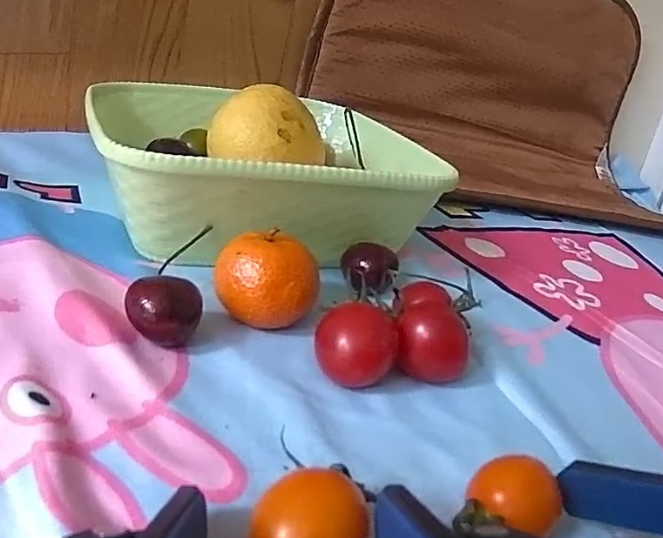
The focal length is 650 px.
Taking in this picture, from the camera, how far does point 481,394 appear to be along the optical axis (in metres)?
0.245

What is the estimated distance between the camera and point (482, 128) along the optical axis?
62.2 centimetres

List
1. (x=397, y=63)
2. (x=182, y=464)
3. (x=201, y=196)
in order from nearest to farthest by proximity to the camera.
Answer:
(x=182, y=464)
(x=201, y=196)
(x=397, y=63)

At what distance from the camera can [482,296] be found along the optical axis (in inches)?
12.88

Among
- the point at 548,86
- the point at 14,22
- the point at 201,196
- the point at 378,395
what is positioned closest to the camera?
the point at 378,395

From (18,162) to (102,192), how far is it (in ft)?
0.243

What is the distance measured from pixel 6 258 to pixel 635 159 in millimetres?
747

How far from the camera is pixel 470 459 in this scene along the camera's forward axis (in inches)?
8.24

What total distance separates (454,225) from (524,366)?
0.535 ft

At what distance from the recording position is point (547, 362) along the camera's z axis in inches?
11.05

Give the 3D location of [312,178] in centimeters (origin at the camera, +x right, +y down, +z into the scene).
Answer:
(-0.8, -3.7, 26.5)

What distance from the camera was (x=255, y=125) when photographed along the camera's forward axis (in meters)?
0.318

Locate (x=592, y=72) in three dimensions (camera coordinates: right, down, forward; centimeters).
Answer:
(28.3, -21.9, 64.6)

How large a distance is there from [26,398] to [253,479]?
75mm

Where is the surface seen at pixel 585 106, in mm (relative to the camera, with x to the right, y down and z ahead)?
(279, -185, 668)

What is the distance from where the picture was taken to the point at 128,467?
0.171 meters

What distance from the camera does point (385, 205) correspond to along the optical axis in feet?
0.964

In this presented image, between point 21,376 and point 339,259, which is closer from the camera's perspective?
point 21,376

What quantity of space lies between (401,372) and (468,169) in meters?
0.334

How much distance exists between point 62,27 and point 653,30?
63.5cm

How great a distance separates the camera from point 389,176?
0.280 metres

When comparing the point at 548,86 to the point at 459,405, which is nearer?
the point at 459,405

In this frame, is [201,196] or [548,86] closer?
[201,196]
